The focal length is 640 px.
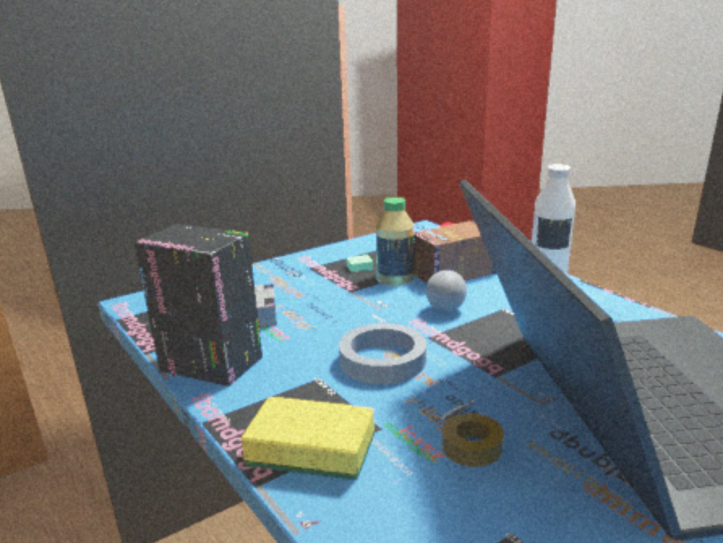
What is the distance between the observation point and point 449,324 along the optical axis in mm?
842

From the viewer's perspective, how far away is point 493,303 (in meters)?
0.898

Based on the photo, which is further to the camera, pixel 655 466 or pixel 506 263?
pixel 506 263

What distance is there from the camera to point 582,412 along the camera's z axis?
24.40 inches

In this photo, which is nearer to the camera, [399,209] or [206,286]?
[206,286]

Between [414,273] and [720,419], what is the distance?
19.57 inches

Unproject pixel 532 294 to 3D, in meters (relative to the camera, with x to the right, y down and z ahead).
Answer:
(0.159, 0.021, 0.586)

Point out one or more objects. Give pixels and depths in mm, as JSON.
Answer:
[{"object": "sponge", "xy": [310, 438], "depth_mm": 573}, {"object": "bottle", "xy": [394, 245], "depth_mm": 942}]

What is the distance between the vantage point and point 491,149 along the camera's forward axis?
268.9 centimetres

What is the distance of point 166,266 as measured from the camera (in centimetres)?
68.9

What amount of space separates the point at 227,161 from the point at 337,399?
0.760 metres

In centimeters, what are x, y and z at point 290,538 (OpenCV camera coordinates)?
(-5.7, 21.5, 50.6)

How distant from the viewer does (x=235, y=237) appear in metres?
0.703

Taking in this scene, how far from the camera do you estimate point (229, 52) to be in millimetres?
1253

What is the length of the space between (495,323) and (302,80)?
0.750 m

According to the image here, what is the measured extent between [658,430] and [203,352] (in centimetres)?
48.0

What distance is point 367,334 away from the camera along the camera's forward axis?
0.784 meters
